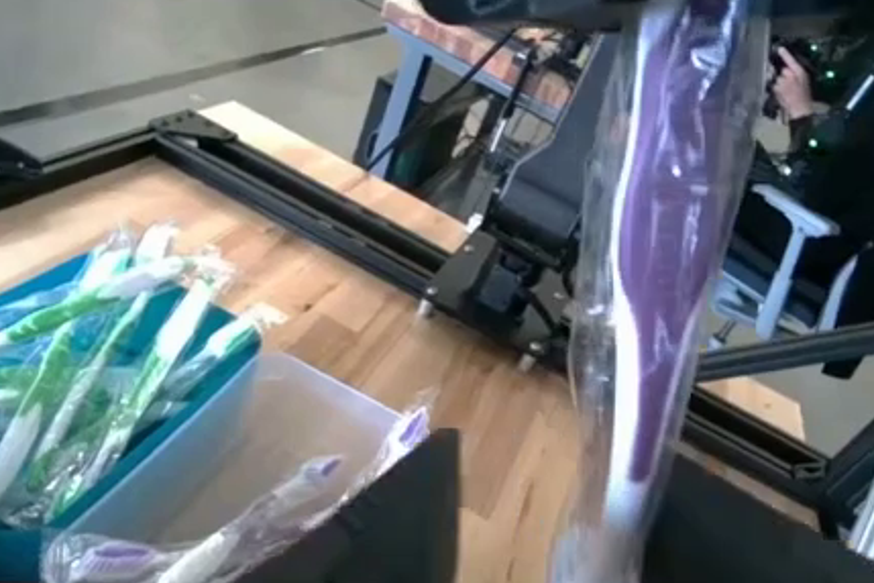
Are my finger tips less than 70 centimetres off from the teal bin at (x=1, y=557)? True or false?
true

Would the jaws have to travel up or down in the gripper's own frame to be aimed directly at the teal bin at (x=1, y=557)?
down

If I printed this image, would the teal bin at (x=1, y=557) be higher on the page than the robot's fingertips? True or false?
false

